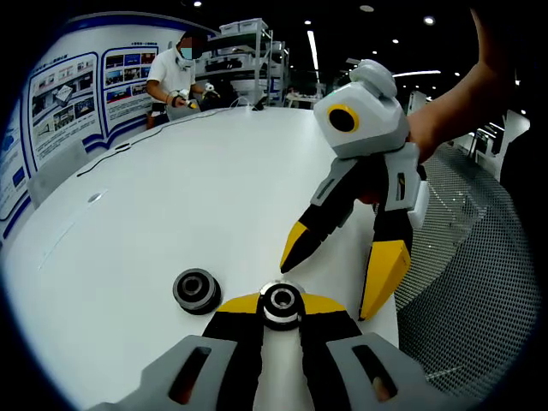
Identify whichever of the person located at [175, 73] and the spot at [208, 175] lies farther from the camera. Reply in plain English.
I think the person located at [175, 73].
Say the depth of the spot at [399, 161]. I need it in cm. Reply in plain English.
Depth: 11.5 centimeters.
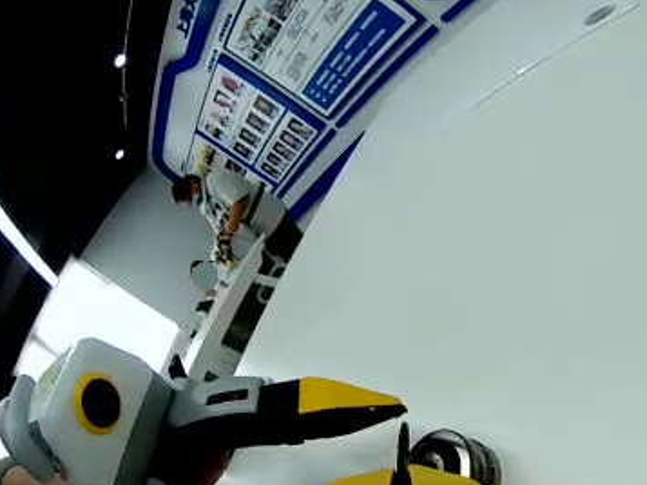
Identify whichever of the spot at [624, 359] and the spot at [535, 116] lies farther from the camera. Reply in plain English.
I think the spot at [535, 116].
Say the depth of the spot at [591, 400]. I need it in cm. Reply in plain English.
Depth: 10.2 centimeters.
